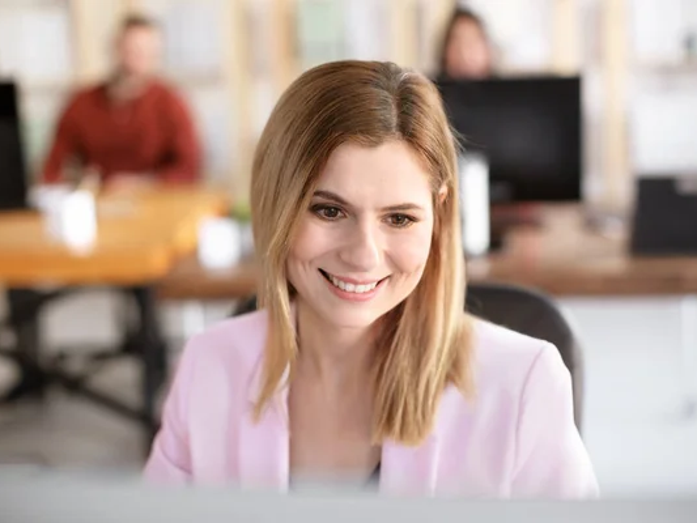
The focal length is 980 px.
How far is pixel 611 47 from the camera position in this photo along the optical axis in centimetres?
350

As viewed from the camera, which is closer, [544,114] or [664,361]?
[544,114]

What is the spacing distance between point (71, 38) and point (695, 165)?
237 centimetres

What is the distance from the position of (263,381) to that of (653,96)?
125 inches

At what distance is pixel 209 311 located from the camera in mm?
2189

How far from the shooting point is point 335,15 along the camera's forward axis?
3.62 m

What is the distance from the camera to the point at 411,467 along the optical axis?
566 millimetres

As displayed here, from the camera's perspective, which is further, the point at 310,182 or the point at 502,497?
the point at 310,182

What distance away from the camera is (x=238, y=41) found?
3692 millimetres

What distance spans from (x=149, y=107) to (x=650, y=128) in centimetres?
176

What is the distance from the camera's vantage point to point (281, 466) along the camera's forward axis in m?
0.58

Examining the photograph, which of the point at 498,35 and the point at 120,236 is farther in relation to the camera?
the point at 498,35

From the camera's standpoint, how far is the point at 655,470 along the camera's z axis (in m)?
0.46

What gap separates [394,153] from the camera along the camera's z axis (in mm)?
540

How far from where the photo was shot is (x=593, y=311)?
2.69 meters

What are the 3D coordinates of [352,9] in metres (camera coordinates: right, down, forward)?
(0.01, -0.92, 3.59)

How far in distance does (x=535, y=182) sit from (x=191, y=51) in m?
2.18

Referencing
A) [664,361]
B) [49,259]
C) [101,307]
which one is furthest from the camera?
[101,307]

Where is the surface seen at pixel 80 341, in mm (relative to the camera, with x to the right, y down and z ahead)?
(-875, 262, 3193)

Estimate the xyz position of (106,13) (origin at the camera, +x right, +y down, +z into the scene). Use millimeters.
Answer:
(-928, -950, 3752)

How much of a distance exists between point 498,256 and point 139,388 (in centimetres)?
123

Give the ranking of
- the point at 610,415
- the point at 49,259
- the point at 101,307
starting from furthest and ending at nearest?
the point at 101,307 > the point at 49,259 > the point at 610,415

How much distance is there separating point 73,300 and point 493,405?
3.08 metres
